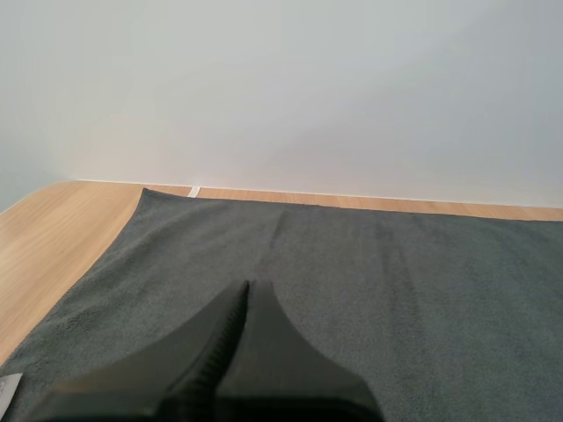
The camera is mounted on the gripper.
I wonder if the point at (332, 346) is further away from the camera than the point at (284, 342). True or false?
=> True
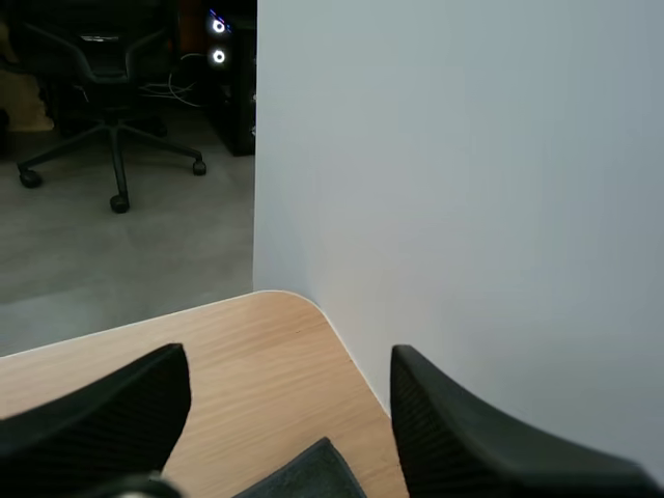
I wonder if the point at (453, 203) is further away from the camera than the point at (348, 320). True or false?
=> False
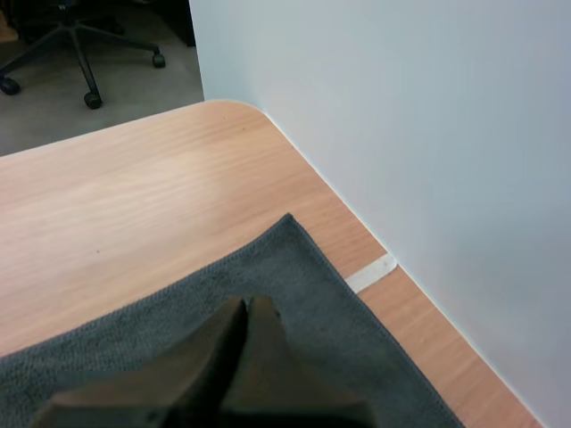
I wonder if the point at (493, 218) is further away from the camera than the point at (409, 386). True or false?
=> False
